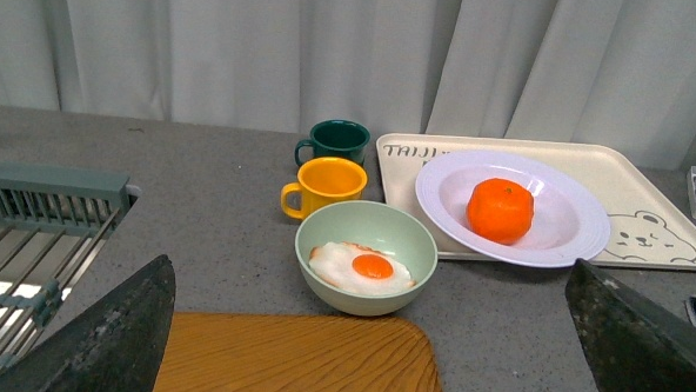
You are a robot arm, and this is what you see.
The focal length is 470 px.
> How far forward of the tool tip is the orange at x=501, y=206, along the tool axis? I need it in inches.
The orange at x=501, y=206 is 13.8 inches ahead.
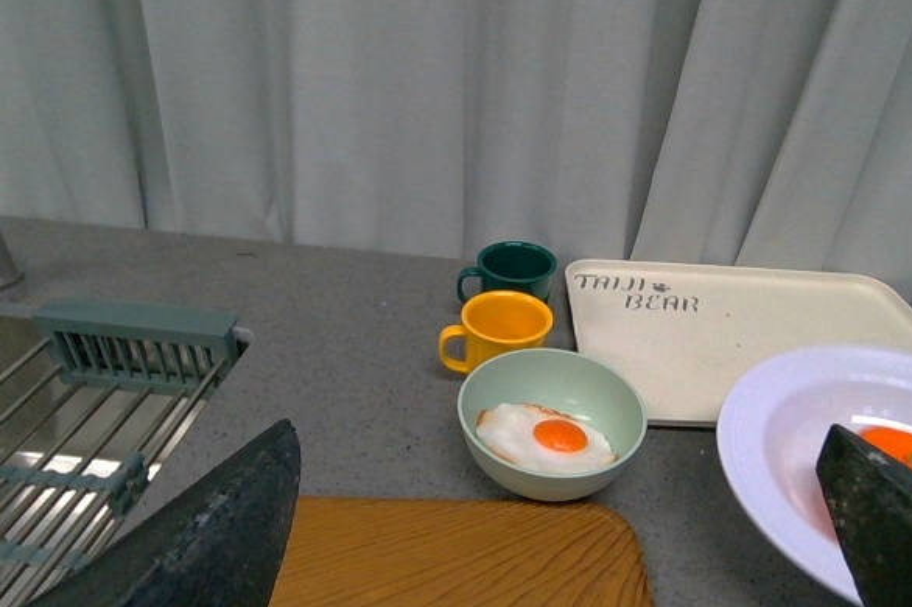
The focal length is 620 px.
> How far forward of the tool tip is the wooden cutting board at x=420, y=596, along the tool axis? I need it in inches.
The wooden cutting board at x=420, y=596 is 6.2 inches ahead.
